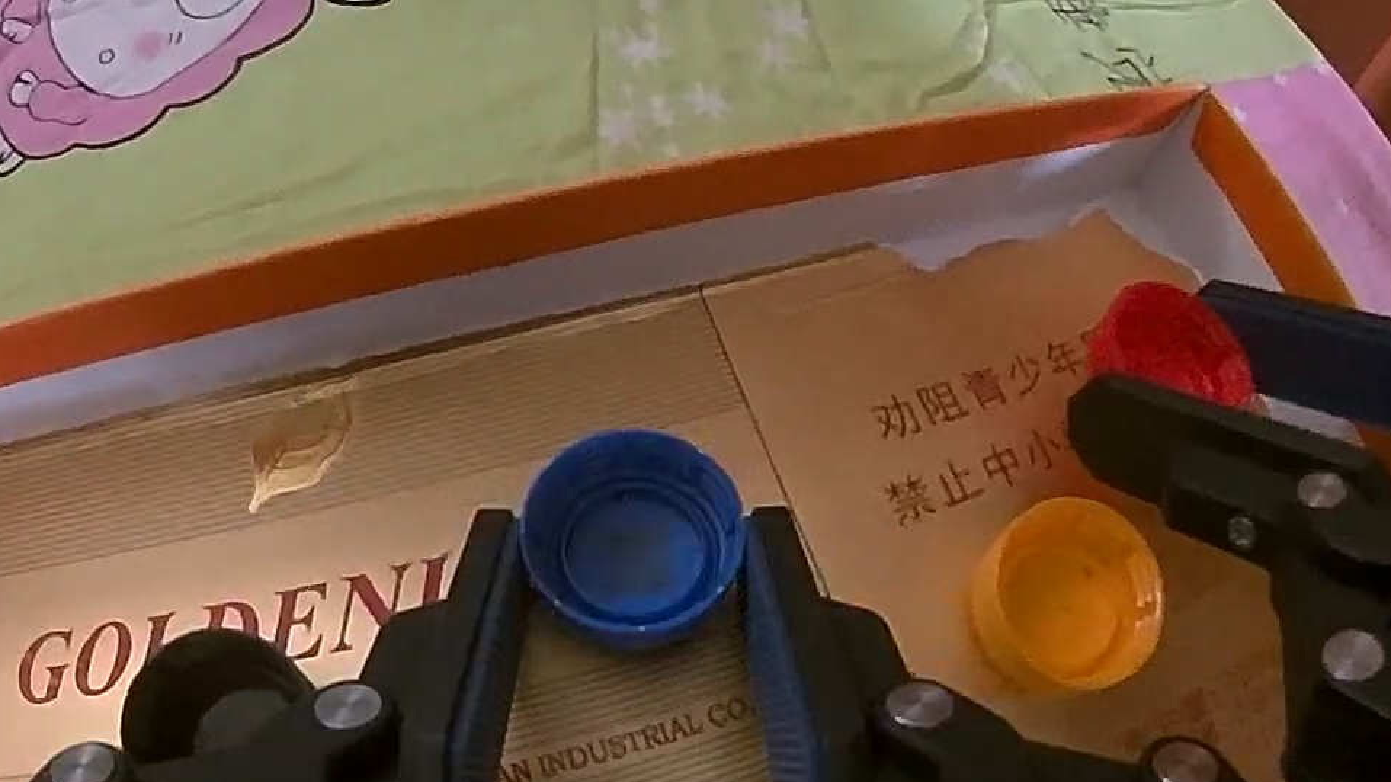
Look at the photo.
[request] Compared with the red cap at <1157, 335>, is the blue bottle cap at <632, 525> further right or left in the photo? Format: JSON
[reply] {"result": "left"}
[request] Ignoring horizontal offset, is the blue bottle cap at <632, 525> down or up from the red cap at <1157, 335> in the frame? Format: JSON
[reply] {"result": "down"}
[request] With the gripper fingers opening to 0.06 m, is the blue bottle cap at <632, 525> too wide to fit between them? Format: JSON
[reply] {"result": false}
